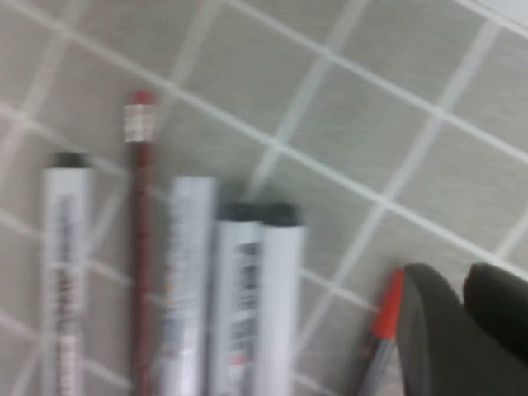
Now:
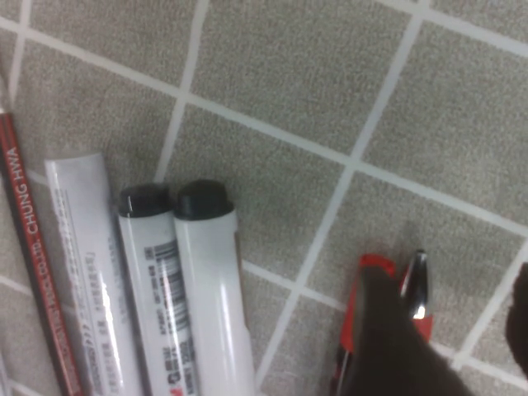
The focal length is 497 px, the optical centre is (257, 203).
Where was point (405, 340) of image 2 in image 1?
on the gripper
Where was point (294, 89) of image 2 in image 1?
[352, 149]
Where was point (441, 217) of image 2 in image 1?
[438, 244]
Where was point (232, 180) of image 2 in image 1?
[299, 205]
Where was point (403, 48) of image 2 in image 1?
[424, 133]
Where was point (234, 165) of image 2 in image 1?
[303, 195]
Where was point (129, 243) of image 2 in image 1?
[226, 240]
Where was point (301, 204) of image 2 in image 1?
[346, 227]
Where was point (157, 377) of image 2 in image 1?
[227, 346]
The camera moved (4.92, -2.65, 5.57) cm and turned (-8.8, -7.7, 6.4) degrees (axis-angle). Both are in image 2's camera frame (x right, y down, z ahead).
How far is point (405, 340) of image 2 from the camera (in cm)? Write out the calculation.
Same point in image 1: it moves with the camera, so can't triangulate
Depth ≈ 7.7 cm
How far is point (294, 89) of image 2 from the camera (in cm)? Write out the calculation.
Same point in image 1: (352, 149)
Lens distortion: small
Without the rotation = (352, 149) rotated by (8.8, 7.7, -6.4) degrees = (416, 51)
Shift in x = 416 - 294 = 122 px
Pixels from centre = 416 - 257 = 159 px
Depth = (focal length * move right - pixels from centre * move ahead) / shift = (497 * 4.92 - 159 * 5.57) / 122 = (2445.24 - 885.63) / 122 = 1559.61 / 122 = 12.8 cm
